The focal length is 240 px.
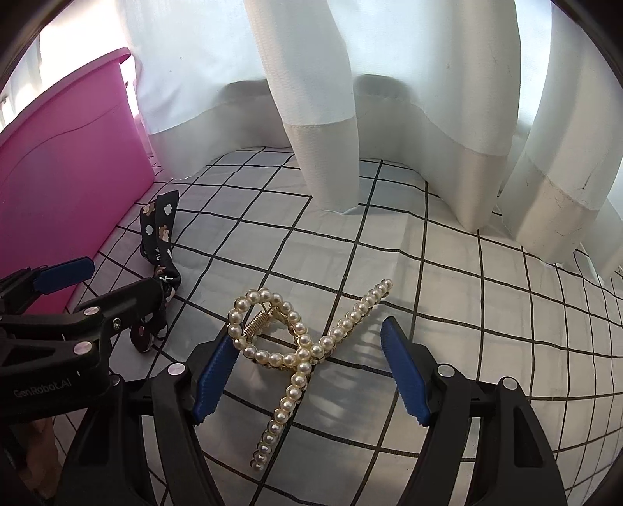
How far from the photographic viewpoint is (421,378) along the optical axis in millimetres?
71

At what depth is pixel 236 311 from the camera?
10.3 centimetres

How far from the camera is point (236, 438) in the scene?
95 mm

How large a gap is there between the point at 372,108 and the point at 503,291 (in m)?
0.19

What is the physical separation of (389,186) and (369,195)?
0.02 metres

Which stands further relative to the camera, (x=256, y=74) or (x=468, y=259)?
(x=256, y=74)

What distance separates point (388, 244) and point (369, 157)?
12.0cm

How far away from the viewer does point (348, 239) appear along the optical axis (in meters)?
0.16

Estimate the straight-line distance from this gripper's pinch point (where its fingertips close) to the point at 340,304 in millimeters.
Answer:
21

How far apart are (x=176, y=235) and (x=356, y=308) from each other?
164 millimetres

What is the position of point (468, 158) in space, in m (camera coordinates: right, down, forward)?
(0.099, -0.067, 0.118)

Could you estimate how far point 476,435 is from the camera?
8.0cm

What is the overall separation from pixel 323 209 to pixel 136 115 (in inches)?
9.96

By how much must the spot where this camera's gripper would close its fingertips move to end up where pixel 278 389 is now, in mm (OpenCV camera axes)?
(-19, 29, -18)

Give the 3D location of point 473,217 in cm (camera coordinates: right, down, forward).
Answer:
(12.1, -3.4, 14.9)

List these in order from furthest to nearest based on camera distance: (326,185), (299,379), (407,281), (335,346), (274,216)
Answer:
(274,216)
(326,185)
(407,281)
(335,346)
(299,379)

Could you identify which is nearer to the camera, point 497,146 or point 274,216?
point 497,146

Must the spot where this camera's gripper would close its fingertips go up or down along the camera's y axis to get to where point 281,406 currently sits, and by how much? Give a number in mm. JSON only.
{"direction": "down", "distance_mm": 27}

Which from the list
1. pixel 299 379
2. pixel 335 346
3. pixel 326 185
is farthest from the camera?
pixel 326 185

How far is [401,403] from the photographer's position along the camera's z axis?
0.330 ft

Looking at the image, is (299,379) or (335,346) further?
(335,346)

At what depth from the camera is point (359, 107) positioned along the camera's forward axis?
0.614 feet

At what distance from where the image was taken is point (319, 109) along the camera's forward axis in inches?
4.75

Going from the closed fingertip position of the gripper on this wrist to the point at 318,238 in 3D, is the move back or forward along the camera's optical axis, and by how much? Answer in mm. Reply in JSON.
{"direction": "forward", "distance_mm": 37}

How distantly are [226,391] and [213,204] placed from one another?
0.16m

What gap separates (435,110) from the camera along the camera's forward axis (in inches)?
5.07

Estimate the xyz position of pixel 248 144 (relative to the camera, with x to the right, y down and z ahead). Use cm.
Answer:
(-8.2, -14.9, 26.9)
